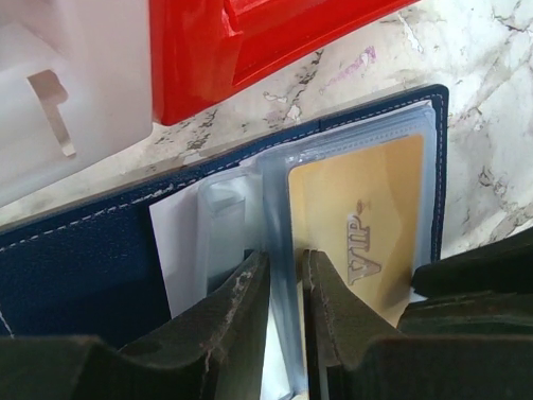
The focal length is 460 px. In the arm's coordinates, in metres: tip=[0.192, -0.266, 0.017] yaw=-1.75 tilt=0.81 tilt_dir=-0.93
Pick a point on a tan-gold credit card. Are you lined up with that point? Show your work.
Tan-gold credit card: at (353, 189)
Spot straight below the gripper: (283, 258)
Offset right in the picture ≈ 0.028 m
Offset up in the picture ≈ 0.019 m
Picture right, in the arm's axes = (cos(yaw), sin(yaw)) = (cos(-1.75), sin(-1.75)) = (-0.178, -0.984)
Picture up, in the arm's axes = (-sin(yaw), cos(yaw)) = (0.984, -0.178)
Move = offset right * picture right + offset up * picture up = 0.028 * (-0.178, -0.984) + 0.019 * (0.984, -0.178) = (0.014, -0.031) m
Target = tip + move = (0.192, -0.266) + (0.014, -0.031) = (0.206, -0.297) m
Length of the move = sqrt(0.014^2 + (-0.031)^2) = 0.034 m
Lined up (within 0.02 m)? 0.034 >= 0.02, so no
